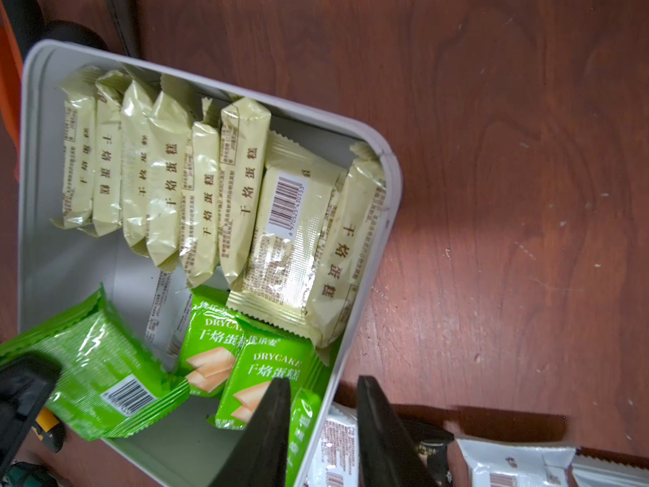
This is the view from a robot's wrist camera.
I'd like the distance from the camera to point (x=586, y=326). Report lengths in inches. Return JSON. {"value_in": 5.1}
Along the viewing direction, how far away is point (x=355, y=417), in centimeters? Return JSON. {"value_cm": 17.2}
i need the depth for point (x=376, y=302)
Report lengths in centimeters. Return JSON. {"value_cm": 16.0}
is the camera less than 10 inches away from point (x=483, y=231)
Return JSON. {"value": true}
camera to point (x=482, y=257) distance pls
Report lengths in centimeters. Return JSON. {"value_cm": 13.6}
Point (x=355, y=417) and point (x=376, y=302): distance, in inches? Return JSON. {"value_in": 2.8}
